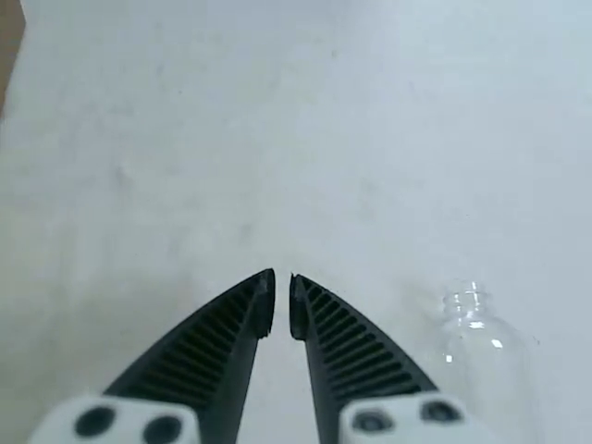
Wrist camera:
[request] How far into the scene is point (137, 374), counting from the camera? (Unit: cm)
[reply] Looks like 8.6 centimeters.
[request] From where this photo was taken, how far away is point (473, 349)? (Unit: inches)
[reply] Roughly 8.2 inches.
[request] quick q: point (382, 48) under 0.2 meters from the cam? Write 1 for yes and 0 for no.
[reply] 0
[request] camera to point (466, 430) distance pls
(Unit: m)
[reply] About 0.071 meters from the camera.
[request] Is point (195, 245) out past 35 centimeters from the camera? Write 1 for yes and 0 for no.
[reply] 0
